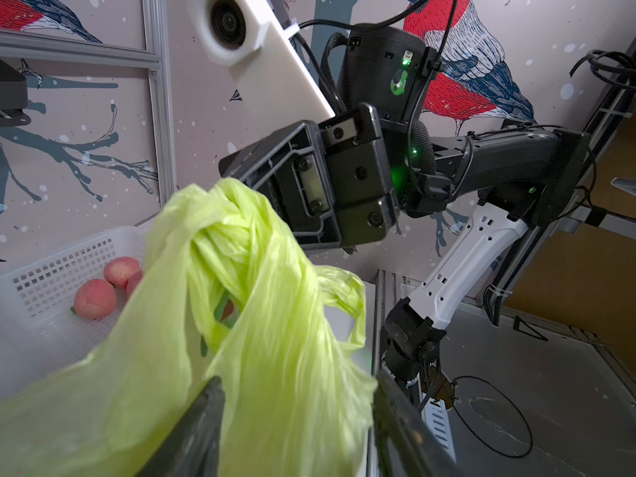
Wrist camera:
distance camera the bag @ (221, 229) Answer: 92 mm
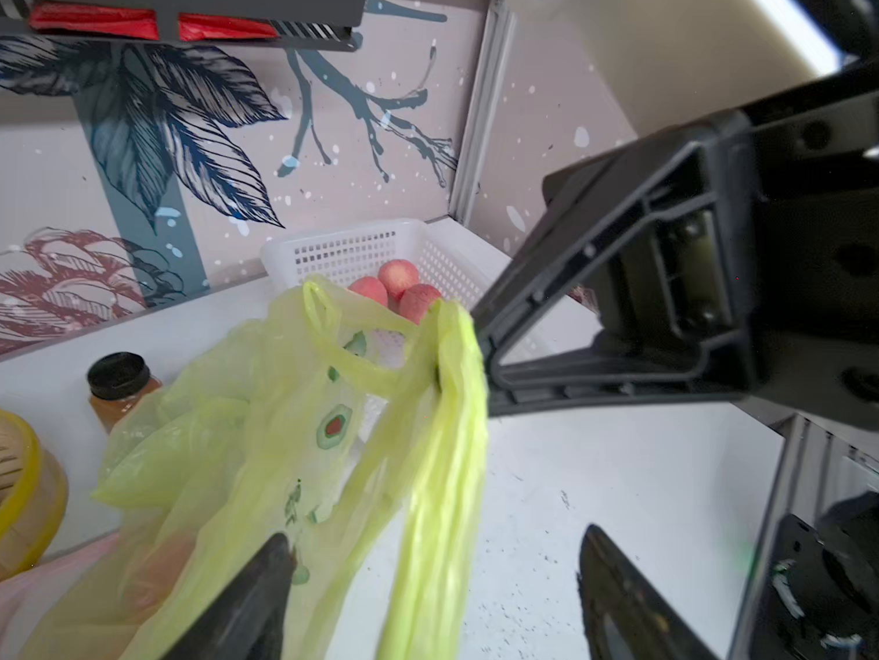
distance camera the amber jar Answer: 335 mm
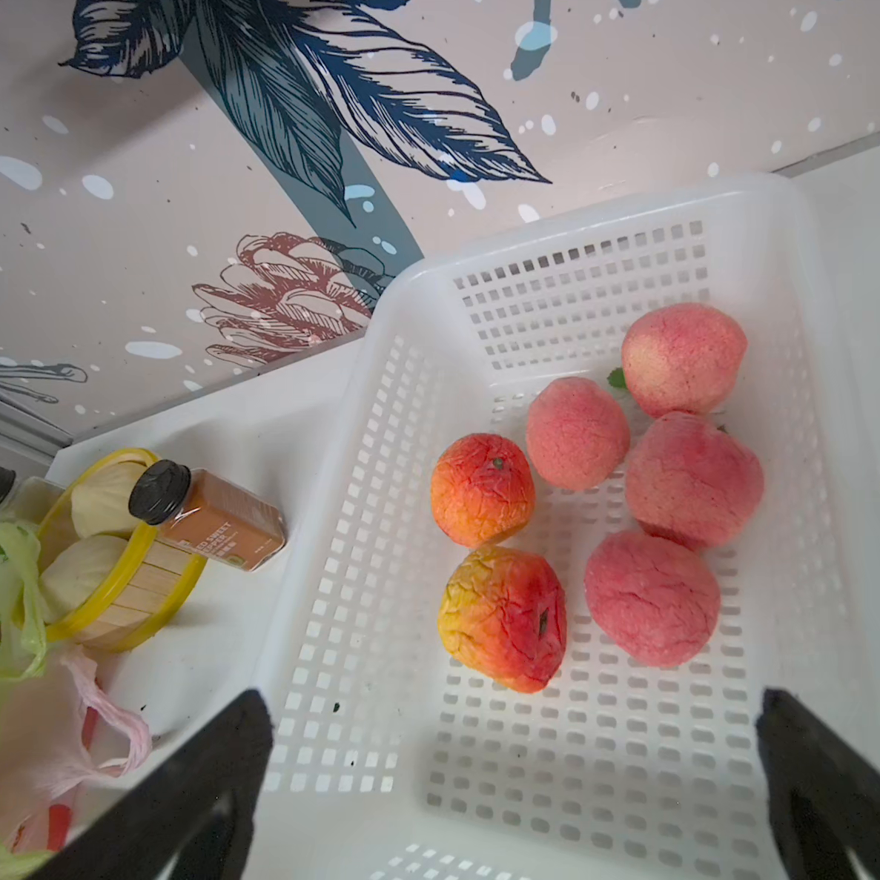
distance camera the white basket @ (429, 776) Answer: 287 mm
